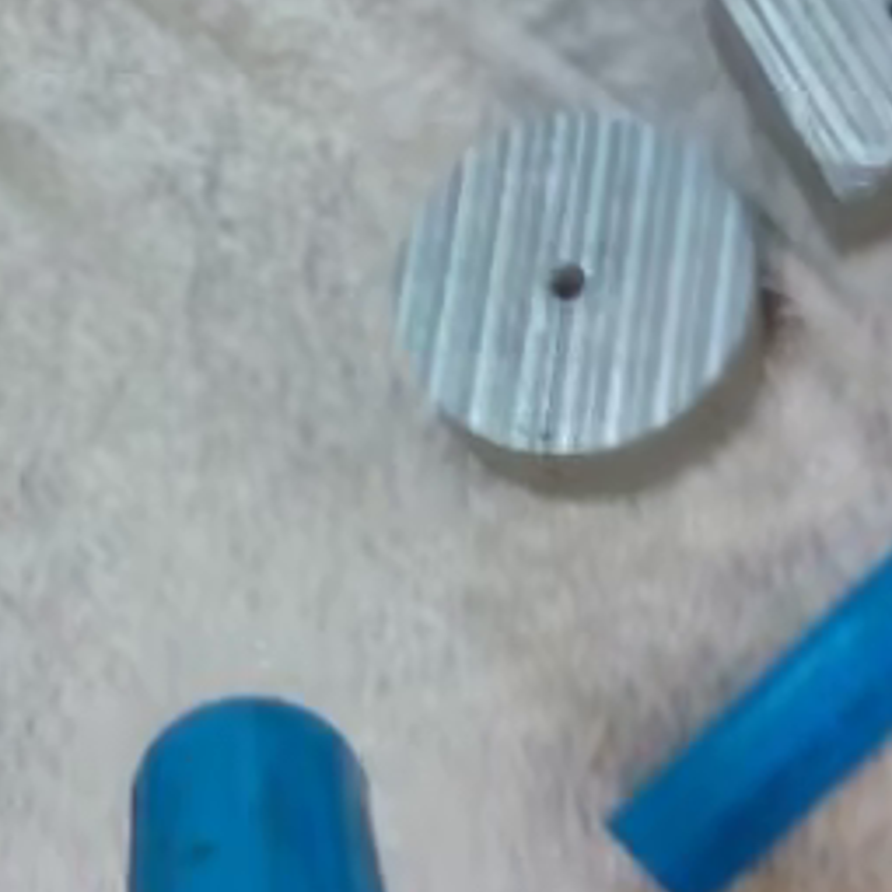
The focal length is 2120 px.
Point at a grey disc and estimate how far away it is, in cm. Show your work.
Pixel: (575, 327)
Edge pixels: (577, 113), (577, 487)
Span in the image = 487 - 113 = 374 px
Real span ≈ 5.2 cm
Depth = focal length · real span / span in the image = 2120 · 5.2 / 374 = 29.5 cm
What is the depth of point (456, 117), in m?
0.33
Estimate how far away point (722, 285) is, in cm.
28.3
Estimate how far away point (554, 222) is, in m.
0.29
